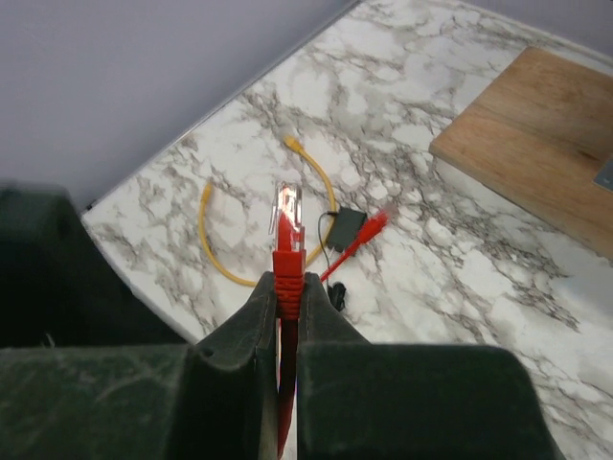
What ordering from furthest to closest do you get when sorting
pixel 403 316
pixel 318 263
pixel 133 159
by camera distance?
pixel 133 159 > pixel 318 263 > pixel 403 316

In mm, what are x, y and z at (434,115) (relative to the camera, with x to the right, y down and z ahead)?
(172, -160, 513)

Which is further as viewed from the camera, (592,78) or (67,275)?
(592,78)

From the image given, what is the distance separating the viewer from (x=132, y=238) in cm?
52.3

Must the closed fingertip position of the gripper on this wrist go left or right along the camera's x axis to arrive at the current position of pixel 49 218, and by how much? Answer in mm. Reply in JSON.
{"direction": "left", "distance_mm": 62}

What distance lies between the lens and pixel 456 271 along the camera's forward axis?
414mm

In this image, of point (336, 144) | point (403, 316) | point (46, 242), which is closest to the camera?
point (46, 242)

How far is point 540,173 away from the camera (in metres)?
0.431

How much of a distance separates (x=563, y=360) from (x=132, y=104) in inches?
24.62

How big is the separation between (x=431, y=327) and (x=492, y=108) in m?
0.296

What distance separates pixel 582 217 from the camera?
1.312 feet

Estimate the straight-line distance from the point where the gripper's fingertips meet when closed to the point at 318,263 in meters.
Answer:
0.303

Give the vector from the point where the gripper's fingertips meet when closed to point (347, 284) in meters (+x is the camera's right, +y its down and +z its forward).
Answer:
(0.050, 0.040, 0.284)

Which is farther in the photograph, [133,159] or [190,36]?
[133,159]

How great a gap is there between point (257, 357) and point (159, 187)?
0.536 metres

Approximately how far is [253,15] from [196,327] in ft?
1.576

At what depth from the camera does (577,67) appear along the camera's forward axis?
1.597 feet

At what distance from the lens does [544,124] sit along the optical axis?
1.505ft

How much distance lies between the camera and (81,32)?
455 millimetres

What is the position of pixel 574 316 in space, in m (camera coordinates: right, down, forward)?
(0.265, 0.085, 0.371)

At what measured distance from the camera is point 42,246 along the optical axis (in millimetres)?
92

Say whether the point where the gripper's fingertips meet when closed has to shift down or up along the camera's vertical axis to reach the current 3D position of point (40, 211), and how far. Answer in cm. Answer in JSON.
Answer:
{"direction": "up", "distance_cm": 2.5}

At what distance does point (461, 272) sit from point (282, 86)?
39.2cm

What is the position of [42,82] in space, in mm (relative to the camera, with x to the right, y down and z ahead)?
(-331, -185, 461)

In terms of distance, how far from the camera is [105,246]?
526mm

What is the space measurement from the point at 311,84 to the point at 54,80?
1.141 ft

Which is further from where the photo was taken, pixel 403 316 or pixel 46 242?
pixel 403 316
